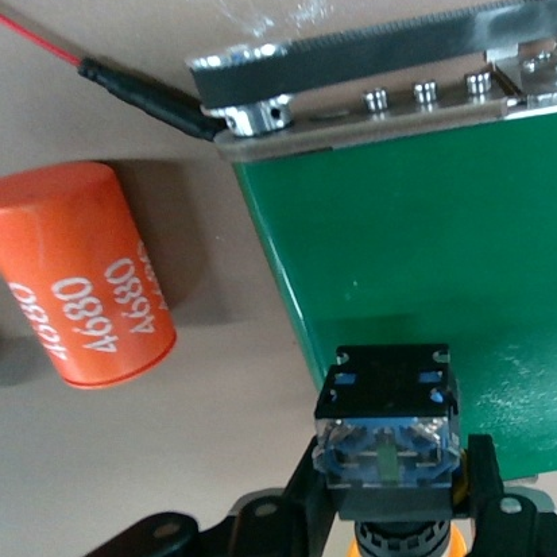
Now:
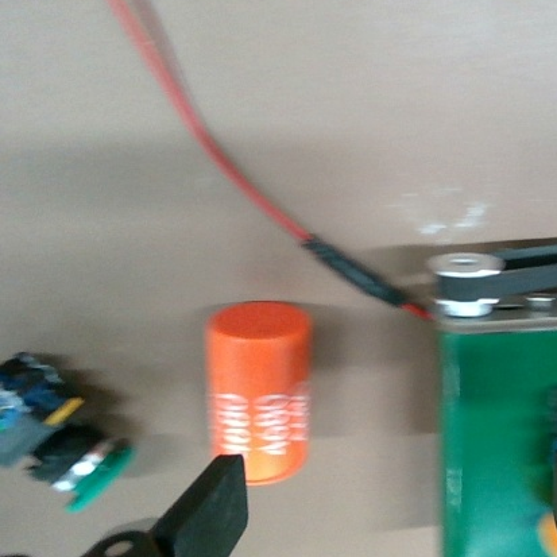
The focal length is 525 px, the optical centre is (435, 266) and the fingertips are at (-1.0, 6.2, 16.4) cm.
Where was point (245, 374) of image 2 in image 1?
[15, 255]
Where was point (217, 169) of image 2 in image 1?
out of view
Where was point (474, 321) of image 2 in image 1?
[264, 138]
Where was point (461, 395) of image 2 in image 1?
[279, 247]
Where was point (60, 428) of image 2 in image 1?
out of view
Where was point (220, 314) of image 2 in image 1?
[2, 185]
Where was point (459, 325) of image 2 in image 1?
[241, 147]
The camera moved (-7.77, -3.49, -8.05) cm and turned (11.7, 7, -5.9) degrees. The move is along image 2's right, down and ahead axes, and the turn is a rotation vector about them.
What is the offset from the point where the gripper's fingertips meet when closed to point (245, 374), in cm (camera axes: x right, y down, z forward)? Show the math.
In image 1: (15, 255)
Lens distortion: small
Without the rotation = (15, 255) rotated by (-11.7, -7, 5.9) degrees = (-109, 316)
Disparity in x = -109 − 245 = -354 px
Pixels from centre = -109 − 435 = -544 px
Depth = (focal length × move right − pixels from centre × move ahead) / disparity = (525 × (-7.77) − (-544) × (-8.05)) / (-354) = (-4079.25 − 4379.2) / (-354) = -8458.45 / (-354) = 23.9 cm
Right of the camera = (x − centre x) × depth / focal length = (245 − 435) × 23.9 / 525 = -8.6 cm
Down from the camera = (y − centre y) × depth / focal length = (374 − 266) × 23.9 / 525 = 4.9 cm
From the fingertips = (right, down, depth) − fingertips = (-8.6, 4.9, 23.9) − (-1.0, 6.2, 16.4) = (-7.6, -1.3, 7.5) cm
Between the fingers? no
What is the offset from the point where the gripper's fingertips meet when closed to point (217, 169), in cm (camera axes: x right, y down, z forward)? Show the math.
In image 1: out of view, so can't triangulate
Depth ≈ 24.9 cm
Right of the camera = (x − centre x) × depth / focal length = (217 − 435) × 24.9 / 525 = -10.3 cm
Down from the camera = (y − centre y) × depth / focal length = (169 − 266) × 24.9 / 525 = -4.6 cm
From the fingertips = (right, down, depth) − fingertips = (-10.3, -4.6, 24.9) − (-1.0, 6.2, 16.4) = (-9.3, -10.8, 8.5) cm
Between the fingers? no
